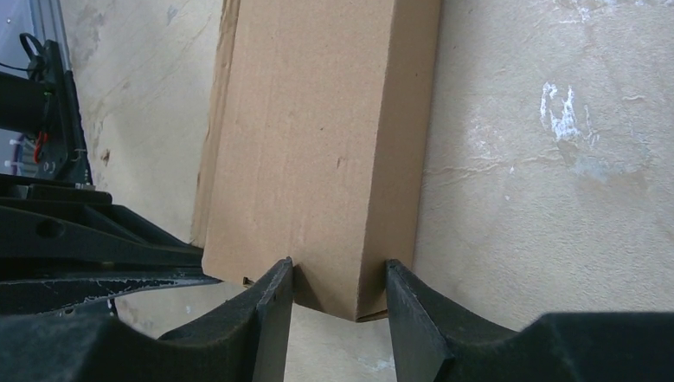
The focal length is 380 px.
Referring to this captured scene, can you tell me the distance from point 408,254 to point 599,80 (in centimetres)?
10.3

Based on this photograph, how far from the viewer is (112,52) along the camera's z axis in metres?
0.400

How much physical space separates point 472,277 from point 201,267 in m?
0.134

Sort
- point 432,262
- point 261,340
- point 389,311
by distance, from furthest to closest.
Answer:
1. point 432,262
2. point 389,311
3. point 261,340

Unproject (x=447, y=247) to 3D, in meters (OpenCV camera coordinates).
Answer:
(0.050, 0.025, 0.169)

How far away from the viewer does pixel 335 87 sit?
0.149 m

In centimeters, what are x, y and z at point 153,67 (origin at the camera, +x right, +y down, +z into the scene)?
(-16.8, -11.3, 34.5)

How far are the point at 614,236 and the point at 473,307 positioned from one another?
60mm

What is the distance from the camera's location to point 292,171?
0.158 metres

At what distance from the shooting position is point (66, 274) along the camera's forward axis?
16.7 cm

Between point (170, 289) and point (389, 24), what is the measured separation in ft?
0.818

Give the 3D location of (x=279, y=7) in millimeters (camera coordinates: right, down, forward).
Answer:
(-26, -84, 172)

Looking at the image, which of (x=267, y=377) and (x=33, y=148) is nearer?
(x=267, y=377)

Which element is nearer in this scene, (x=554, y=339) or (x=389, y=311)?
(x=554, y=339)

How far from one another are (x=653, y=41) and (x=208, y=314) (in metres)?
0.175

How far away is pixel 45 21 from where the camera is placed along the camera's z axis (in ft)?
1.722

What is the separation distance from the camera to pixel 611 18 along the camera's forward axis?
5.60 inches

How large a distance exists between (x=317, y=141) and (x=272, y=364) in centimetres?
8.4

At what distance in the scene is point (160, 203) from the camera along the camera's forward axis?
12.24 inches

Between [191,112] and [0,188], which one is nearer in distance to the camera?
[0,188]

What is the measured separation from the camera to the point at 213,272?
0.179 meters

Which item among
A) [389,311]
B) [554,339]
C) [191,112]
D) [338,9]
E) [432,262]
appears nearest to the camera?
[554,339]

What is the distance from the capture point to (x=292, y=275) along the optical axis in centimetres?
14.4
